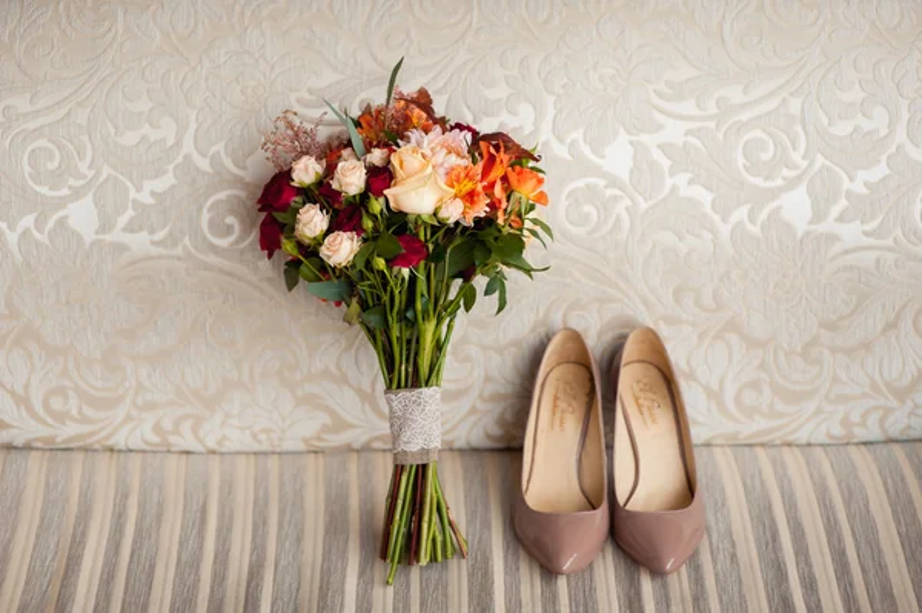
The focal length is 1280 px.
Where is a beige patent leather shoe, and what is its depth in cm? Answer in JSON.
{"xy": [564, 461], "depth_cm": 115.3}
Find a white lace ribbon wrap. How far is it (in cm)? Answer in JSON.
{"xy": [415, 424], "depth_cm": 106.1}
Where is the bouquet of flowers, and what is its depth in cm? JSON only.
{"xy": [401, 263], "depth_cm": 98.3}
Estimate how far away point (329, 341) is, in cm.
115.3
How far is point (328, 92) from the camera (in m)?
1.12
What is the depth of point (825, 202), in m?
1.14
